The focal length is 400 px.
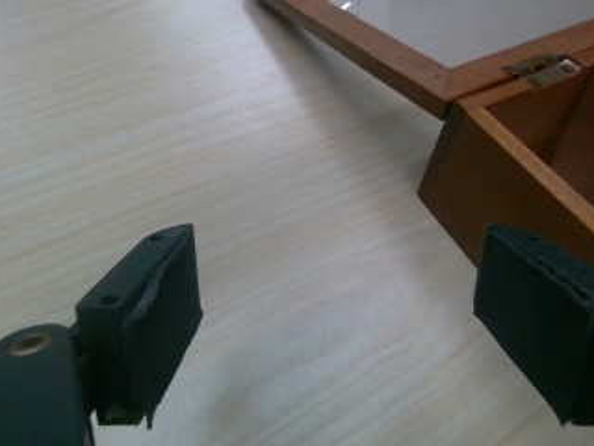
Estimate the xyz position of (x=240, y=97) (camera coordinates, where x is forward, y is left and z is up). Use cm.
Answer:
(21.3, 3.0, 6.6)

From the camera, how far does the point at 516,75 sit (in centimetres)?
14.6

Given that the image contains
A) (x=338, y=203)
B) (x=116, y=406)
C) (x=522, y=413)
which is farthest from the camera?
(x=338, y=203)

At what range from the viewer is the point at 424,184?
0.17m

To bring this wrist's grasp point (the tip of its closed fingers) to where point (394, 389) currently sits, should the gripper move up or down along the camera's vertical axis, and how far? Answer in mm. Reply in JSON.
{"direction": "down", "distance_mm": 47}

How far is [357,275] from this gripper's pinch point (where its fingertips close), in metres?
0.05

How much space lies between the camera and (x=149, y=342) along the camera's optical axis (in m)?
0.07

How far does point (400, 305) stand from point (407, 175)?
2.52 inches

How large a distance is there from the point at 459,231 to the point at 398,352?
55 millimetres

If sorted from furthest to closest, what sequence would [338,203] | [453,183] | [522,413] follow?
[338,203]
[453,183]
[522,413]

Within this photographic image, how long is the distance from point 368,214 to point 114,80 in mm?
158

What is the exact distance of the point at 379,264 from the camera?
0.519ft

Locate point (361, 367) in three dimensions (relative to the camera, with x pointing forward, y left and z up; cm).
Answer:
(13.6, -2.2, -4.9)

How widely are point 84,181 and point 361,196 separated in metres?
0.12

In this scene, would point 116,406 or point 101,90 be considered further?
point 101,90

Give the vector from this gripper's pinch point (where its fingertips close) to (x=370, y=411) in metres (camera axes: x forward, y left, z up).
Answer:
(0.015, -0.014, -0.053)

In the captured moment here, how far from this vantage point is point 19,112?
206 millimetres

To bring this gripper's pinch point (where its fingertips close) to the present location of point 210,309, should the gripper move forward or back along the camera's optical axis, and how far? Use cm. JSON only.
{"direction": "forward", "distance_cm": 3.4}

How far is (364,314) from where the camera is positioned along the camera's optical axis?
14.7 cm

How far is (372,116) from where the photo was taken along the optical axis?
20.6 centimetres

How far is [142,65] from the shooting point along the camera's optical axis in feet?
0.75

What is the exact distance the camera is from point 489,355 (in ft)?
0.46

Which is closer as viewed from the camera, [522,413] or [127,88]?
[522,413]

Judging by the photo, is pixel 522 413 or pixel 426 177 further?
pixel 426 177

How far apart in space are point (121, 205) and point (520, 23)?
0.860 feet

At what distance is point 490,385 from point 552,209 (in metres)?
0.06

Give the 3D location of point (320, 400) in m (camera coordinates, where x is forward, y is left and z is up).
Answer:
(0.130, -0.008, -0.058)
